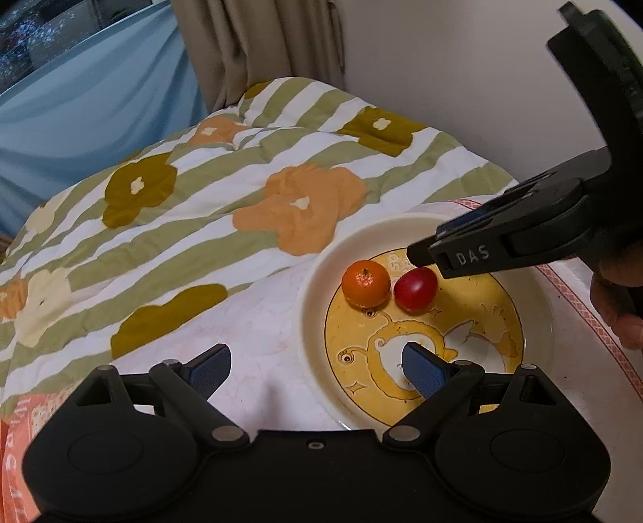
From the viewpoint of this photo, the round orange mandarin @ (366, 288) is 221 millimetres away.
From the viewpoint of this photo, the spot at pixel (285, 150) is 699 millimetres away.
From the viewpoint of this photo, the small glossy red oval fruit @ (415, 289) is 219 millimetres away.
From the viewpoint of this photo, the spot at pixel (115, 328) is 498 millimetres away.
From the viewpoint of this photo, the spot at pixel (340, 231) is 576 millimetres away.
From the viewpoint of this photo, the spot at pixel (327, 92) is 850 millimetres away.
